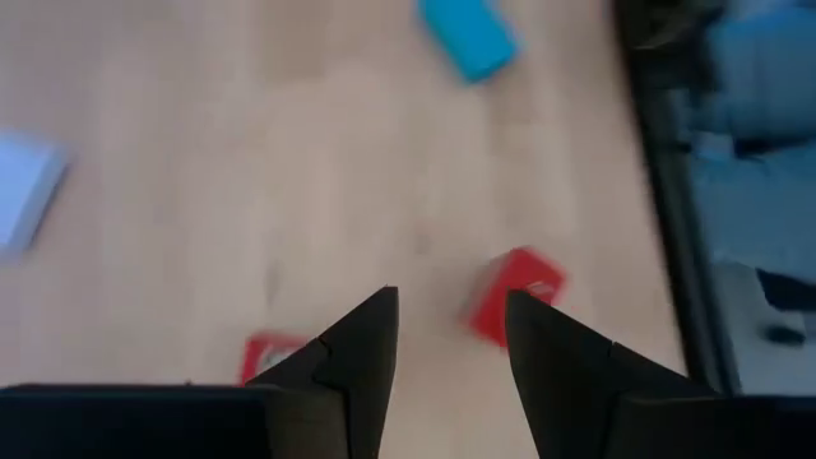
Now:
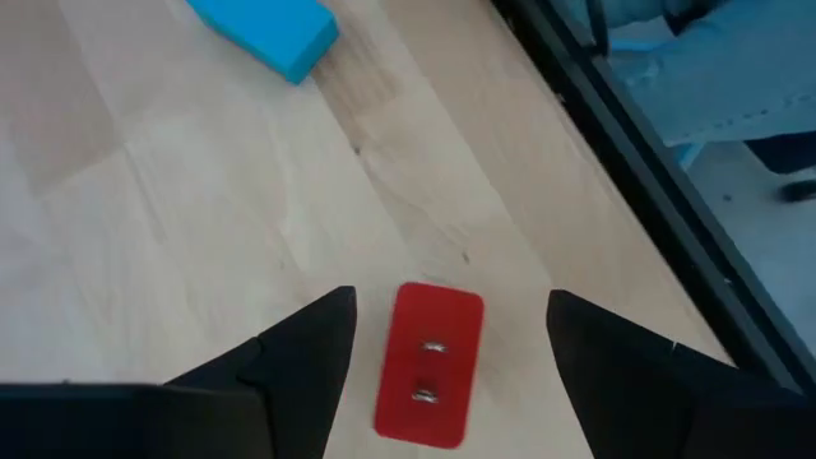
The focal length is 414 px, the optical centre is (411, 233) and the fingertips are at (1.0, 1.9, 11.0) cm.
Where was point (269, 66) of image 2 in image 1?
[457, 64]
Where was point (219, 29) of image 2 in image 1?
[434, 26]
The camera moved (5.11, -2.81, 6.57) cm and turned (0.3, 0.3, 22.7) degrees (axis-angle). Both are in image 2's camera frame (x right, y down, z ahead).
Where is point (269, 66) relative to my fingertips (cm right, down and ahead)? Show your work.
Match in image 1: (457, 64)
Lens distortion: small
Corrected for the turn = (457, 64) rotated by (-0.3, -0.3, -22.7) degrees = (387, 62)
Disparity in x = 387 - 269 = 118 px
Pixels from centre = 387 - 411 = -24 px
Depth = (focal length * move right - pixels from centre * move ahead) / disparity = (414 * 5.11 - (-24) * 6.57) / 118 = (2115.54 - (-157.68)) / 118 = 2273.22 / 118 = 19.3 cm
Right of the camera = (x - centre x) * depth / focal length = (269 - 411) * 19.3 / 414 = -6.6 cm
Down from the camera = (y - centre y) * depth / focal length = (66 - 233) * 19.3 / 414 = -7.8 cm
Offset = (right, down, depth) - fingertips = (-6.6, -7.8, 19.3) - (1.0, 1.9, 11.0) = (-7.6, -9.7, 8.3) cm
Is that point where the fingertips would close? no
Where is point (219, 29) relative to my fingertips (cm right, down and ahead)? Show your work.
Match in image 1: (434, 26)
Lens distortion: small
Corrected for the turn = (434, 26) rotated by (-0.3, -0.3, -22.7) degrees = (351, 36)
Disparity in x = 351 - 219 = 132 px
Pixels from centre = 351 - 411 = -60 px
Depth = (focal length * move right - pixels from centre * move ahead) / disparity = (414 * 5.11 - (-60) * 6.57) / 132 = (2115.54 - (-394.2)) / 132 = 2509.74 / 132 = 19.0 cm
Right of the camera: about -8.9 cm
Down from the camera: about -9.5 cm
Offset = (right, down, depth) - fingertips = (-8.9, -9.5, 19.0) - (1.0, 1.9, 11.0) = (-9.9, -11.4, 8.0) cm
Is that point where the fingertips would close? no
